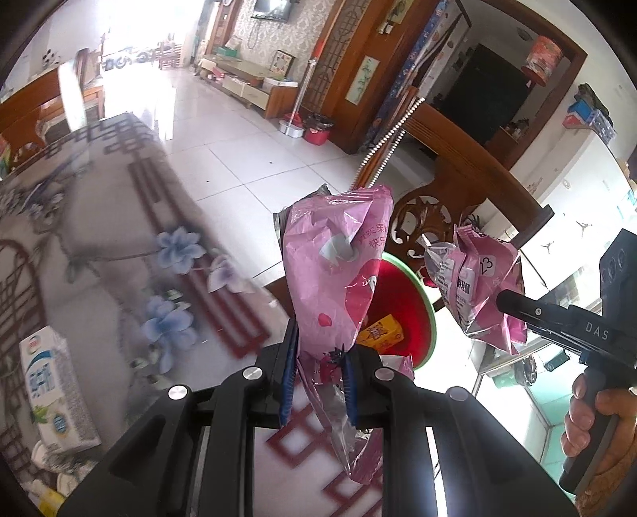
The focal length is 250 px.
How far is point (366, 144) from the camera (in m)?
2.201
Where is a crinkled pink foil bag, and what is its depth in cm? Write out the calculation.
Position in the image: (335, 238)
Opposite edges: (283, 259), (376, 278)
Size in pixels = sqrt((376 - 283)**2 + (278 - 259)**2) = 95 px
True size ~ 3.9 cm
Distance from the camera = focal length * true size / size in pixels = 250 * 3.9 / 95 = 10.3 cm
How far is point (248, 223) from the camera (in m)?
1.271
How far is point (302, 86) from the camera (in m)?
1.718
